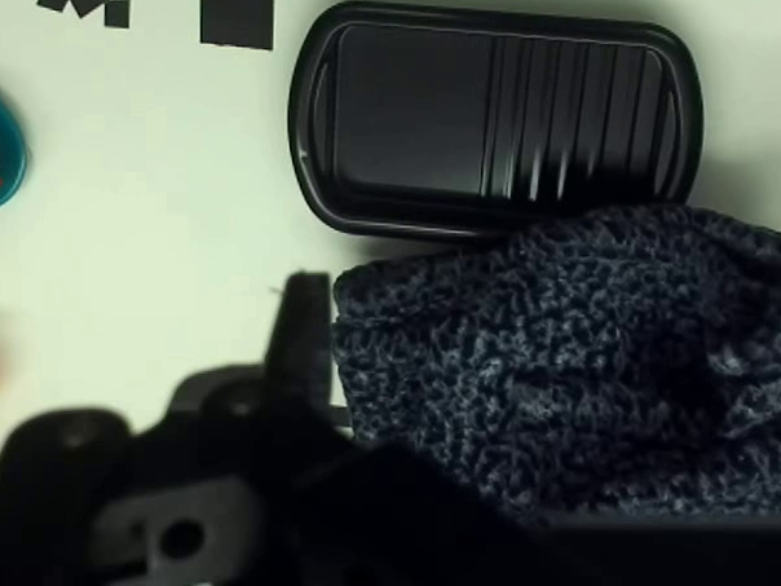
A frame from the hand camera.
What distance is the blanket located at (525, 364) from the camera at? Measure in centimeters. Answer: About 55.8 cm from the camera.
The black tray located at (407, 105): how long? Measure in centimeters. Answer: I make the black tray located at (407, 105) about 26.3 cm.
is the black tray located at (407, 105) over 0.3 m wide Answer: No.
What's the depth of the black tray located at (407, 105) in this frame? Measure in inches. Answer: I'd estimate 24.5 in.
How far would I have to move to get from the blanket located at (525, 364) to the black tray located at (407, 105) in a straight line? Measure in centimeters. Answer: It comes to 18.4 cm.
